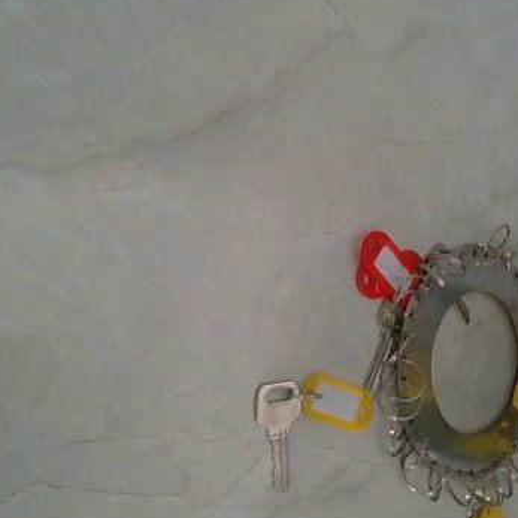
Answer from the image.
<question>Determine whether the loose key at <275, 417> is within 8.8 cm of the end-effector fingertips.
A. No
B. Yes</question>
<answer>A</answer>
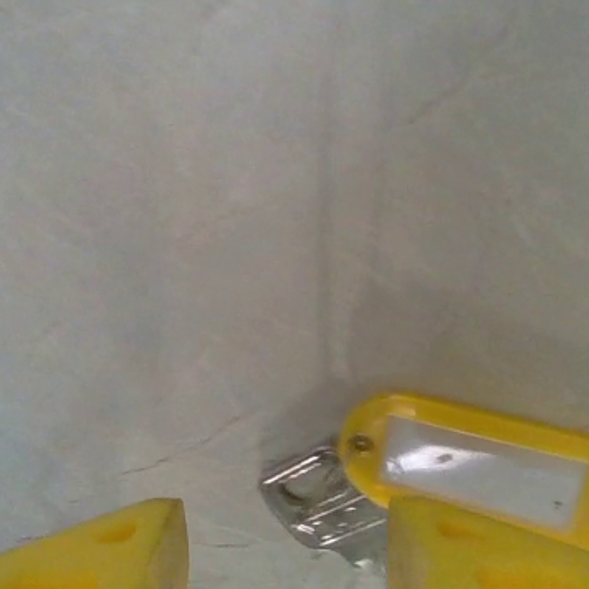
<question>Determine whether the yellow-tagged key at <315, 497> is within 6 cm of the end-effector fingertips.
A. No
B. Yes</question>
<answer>B</answer>
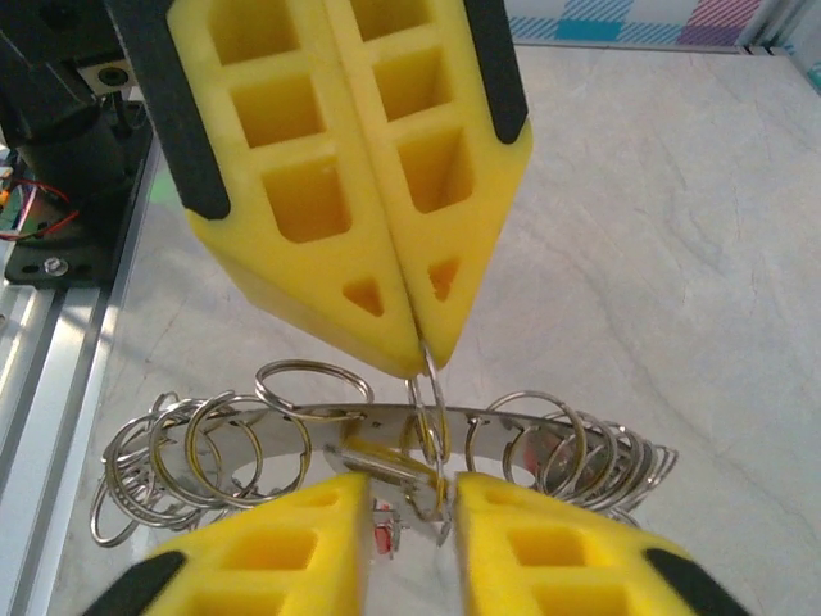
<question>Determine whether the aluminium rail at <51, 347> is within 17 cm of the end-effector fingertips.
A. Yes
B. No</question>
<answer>B</answer>
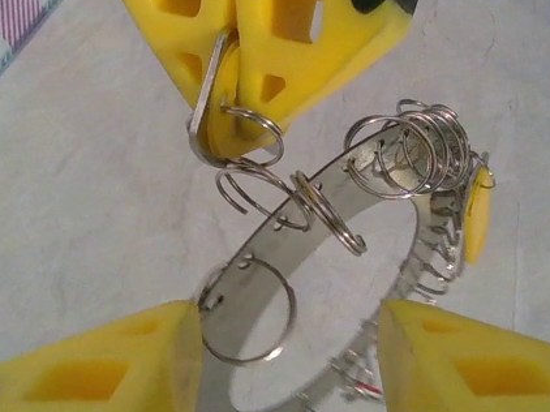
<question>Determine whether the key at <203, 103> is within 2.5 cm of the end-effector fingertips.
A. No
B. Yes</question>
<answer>A</answer>
